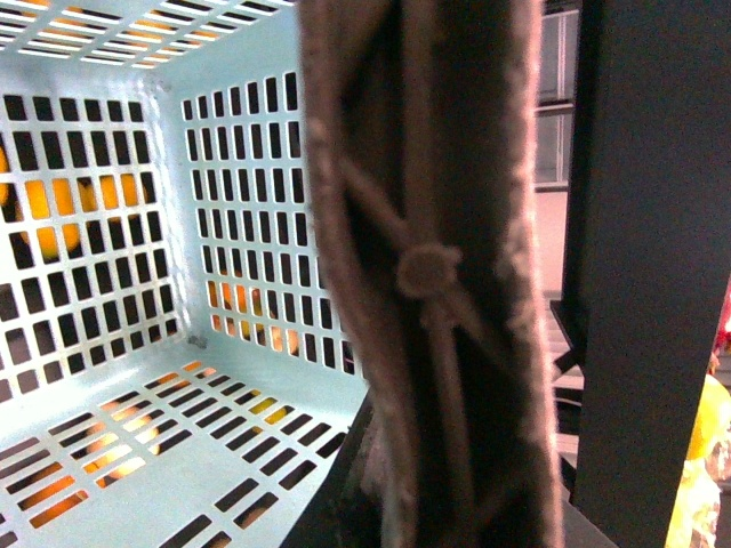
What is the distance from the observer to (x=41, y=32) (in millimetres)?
215

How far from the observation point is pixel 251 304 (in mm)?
322

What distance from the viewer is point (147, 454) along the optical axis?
25.9 cm

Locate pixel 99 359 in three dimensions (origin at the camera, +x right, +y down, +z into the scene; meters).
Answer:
(-0.182, 0.054, 0.311)

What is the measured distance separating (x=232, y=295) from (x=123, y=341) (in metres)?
0.084

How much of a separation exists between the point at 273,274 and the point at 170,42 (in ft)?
0.481

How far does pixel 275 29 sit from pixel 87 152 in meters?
0.142

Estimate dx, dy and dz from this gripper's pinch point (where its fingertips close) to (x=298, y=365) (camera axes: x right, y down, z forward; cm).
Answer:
(-5.4, 3.7, 21.1)

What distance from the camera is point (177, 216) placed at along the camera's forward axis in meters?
0.330

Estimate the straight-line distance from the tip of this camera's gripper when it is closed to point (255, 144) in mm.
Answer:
227

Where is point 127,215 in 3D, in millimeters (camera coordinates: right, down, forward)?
(-163, -44, 310)

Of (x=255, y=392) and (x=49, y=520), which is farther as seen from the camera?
(x=255, y=392)

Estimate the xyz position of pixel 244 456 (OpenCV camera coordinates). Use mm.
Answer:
(-69, 101, 261)

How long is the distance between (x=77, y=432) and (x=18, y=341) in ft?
0.211

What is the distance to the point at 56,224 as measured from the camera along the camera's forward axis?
0.274 metres

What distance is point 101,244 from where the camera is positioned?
11.79 inches

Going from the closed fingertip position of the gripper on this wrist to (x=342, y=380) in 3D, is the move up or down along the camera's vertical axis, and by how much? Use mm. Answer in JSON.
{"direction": "down", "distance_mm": 44}

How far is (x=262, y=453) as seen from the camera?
0.866 feet

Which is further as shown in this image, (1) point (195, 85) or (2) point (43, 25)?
(1) point (195, 85)

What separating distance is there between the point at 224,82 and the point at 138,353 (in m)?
0.199

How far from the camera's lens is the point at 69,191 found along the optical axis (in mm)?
277

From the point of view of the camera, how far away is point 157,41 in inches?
9.54

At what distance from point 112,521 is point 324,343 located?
147 millimetres

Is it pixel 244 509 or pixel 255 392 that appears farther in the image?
pixel 255 392
